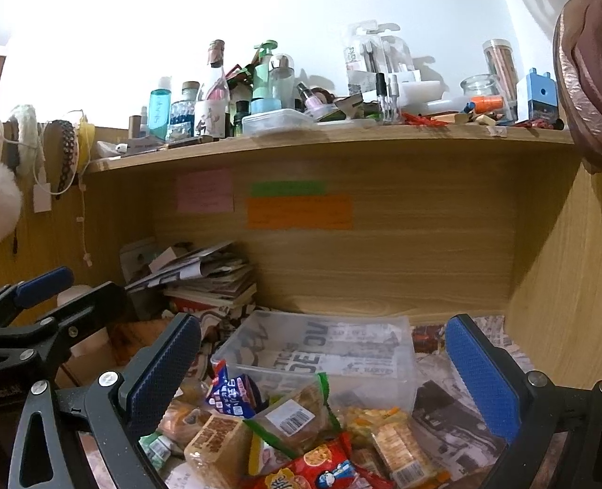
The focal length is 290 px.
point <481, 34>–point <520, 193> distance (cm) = 32.9
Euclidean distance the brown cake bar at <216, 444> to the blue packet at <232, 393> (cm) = 7.8
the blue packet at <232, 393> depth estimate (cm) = 28.9
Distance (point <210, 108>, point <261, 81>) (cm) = 12.8
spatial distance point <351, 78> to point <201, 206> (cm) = 39.3
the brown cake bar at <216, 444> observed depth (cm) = 21.3
